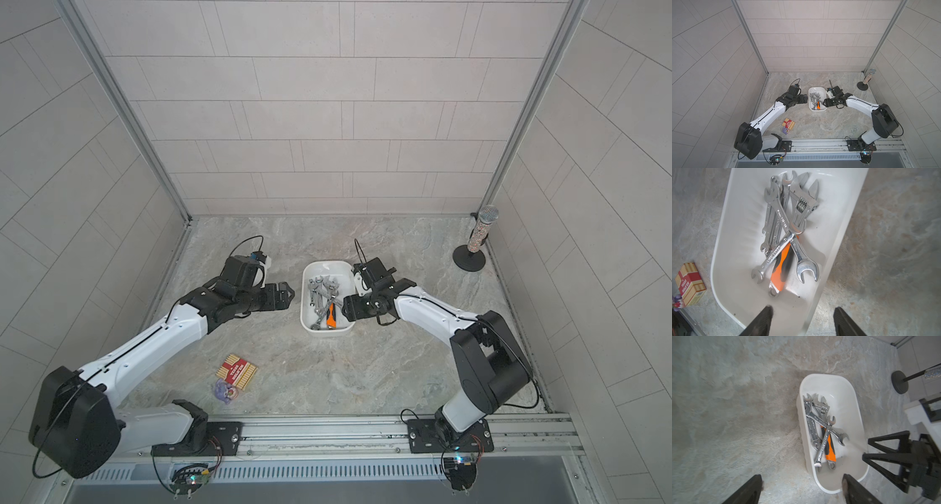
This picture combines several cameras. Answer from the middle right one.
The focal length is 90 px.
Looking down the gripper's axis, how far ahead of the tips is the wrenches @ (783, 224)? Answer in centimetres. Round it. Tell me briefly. The approach-axis offset between the TCP and the wrenches @ (783, 224) is 11 centimetres.
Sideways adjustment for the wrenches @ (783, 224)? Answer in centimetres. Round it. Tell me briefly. The side-to-side move that centers the gripper on the wrenches @ (783, 224) is 4 centimetres left.
